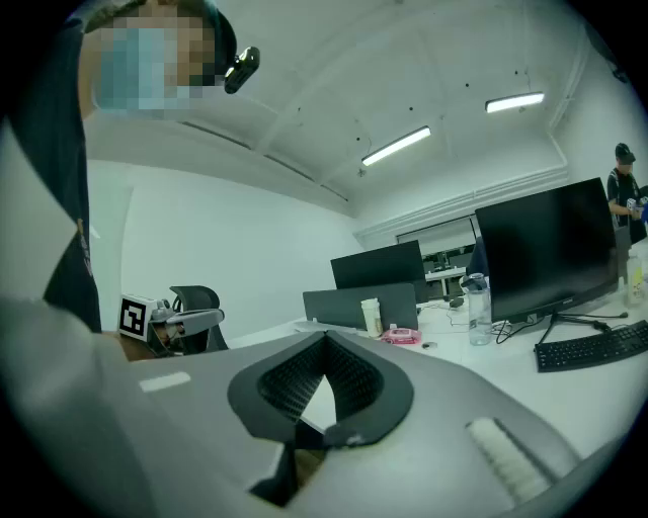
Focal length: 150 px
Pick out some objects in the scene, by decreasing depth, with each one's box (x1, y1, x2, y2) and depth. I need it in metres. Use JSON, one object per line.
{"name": "black computer monitor", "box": [331, 241, 428, 304], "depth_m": 0.839}
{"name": "white cup", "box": [361, 298, 383, 338], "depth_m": 0.700}
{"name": "gray desk divider", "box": [303, 283, 418, 330], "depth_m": 0.692}
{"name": "pink tissue pack", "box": [381, 328, 421, 345], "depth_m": 0.594}

